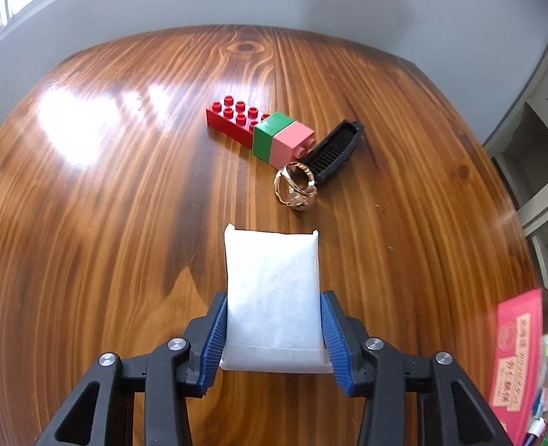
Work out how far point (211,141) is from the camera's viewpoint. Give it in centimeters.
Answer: ~21.0 centimeters
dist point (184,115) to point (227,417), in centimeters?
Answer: ~26.7 centimeters
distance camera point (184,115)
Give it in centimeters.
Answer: ~22.8 centimeters
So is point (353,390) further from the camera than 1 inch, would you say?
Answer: yep
